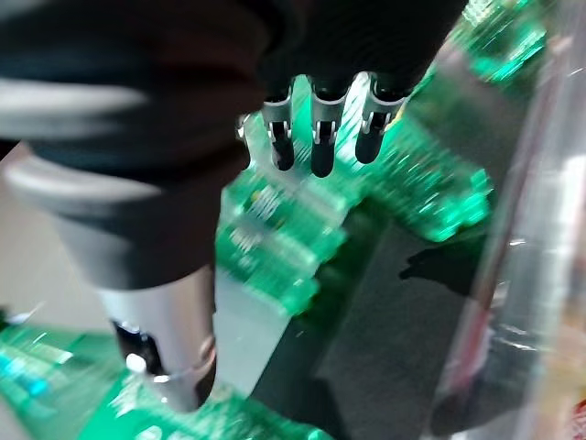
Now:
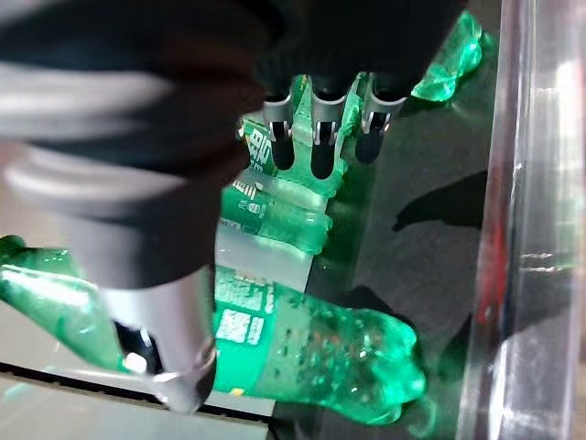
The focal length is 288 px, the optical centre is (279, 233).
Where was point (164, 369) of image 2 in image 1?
on the gripper
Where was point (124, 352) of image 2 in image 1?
on the gripper
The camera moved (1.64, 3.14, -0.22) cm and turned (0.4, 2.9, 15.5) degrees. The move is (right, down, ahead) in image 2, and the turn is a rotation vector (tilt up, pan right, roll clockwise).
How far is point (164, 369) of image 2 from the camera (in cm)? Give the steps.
Match in image 1: it moves with the camera, so can't triangulate
Estimated depth ≈ 7.7 cm
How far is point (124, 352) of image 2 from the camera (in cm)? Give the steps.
Match in image 1: it moves with the camera, so can't triangulate
Estimated depth ≈ 7.5 cm
